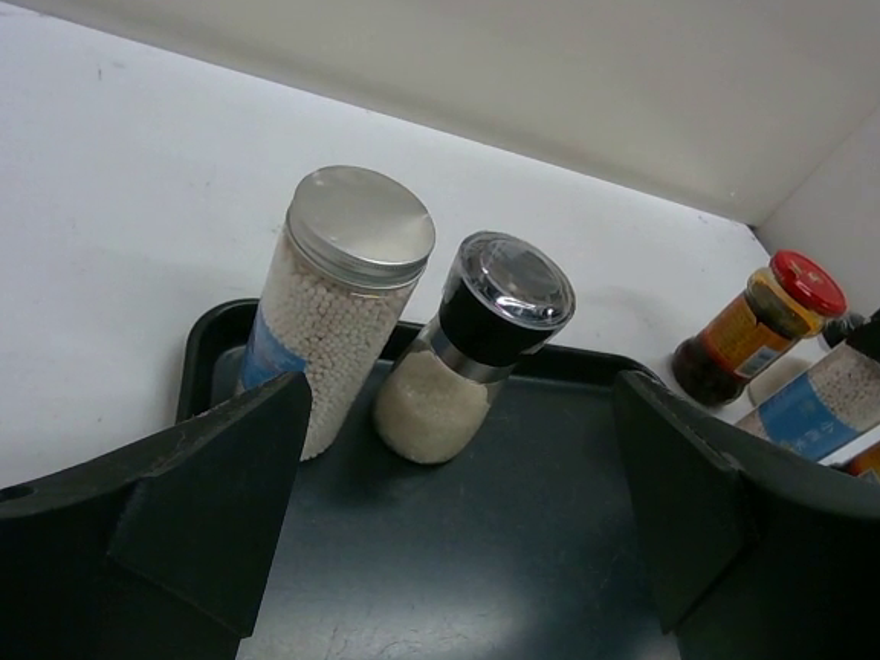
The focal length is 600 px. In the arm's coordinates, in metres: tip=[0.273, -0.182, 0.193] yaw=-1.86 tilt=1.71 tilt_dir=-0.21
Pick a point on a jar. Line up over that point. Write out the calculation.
Jar: at (358, 234)
Going straight down, the gripper lands at: (281, 635)
Error right in the image ≈ -0.031 m, after correcting for the viewing angle (in raw pixels, the point is right of the landing spot)
Error up in the image ≈ 0.086 m
Image right, in the arm's axes = (cos(yaw), sin(yaw)) = (cos(-1.86), sin(-1.86)) = (-0.285, -0.958)
Image up, in the arm's axes = (-sin(yaw), cos(yaw)) = (0.958, -0.285)
Move = error right × image right + error up × image up = -0.031 × (-0.285, -0.958) + 0.086 × (0.958, -0.285) = (0.091, 0.005) m
Target = tip + move = (0.273, -0.182) + (0.091, 0.005) = (0.364, -0.177) m
Length of the move = √(0.091² + 0.005²) = 0.091 m
Lined up already (within 0.02 m)? 0.091 ≥ 0.02, so no
